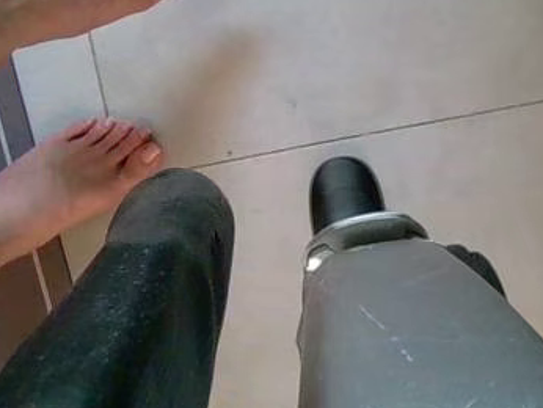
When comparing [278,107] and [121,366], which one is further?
[278,107]

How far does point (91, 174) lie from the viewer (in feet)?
2.048

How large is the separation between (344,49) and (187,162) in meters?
0.192

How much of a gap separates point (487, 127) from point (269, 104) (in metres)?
0.217

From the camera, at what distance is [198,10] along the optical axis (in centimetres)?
62.0

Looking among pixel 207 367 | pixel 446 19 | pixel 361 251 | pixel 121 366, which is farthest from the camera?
pixel 446 19

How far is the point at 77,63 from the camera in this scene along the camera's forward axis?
64.3cm

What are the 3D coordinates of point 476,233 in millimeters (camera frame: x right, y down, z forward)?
(205, 29, 606)

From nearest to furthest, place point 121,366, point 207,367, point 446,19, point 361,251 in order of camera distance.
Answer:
point 121,366
point 207,367
point 361,251
point 446,19

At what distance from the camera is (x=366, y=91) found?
0.606m

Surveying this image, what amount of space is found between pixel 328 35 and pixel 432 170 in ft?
0.549

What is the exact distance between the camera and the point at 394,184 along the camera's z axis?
61.3 centimetres

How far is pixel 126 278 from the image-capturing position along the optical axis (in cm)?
7.0

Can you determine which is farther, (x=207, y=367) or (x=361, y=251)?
(x=361, y=251)

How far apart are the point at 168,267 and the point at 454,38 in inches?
22.53

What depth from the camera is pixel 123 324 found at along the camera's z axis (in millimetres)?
64

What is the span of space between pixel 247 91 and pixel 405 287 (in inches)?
18.20

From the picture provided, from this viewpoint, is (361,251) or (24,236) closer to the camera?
(361,251)

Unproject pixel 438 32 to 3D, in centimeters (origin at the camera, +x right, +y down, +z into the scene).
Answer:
(16.2, -16.8, 58.8)

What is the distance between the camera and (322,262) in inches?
12.11

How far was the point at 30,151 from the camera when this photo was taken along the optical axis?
25.04 inches

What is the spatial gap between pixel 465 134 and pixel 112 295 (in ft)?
1.877

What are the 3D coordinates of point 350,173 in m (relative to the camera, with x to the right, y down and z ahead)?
(0.078, -0.030, 0.604)
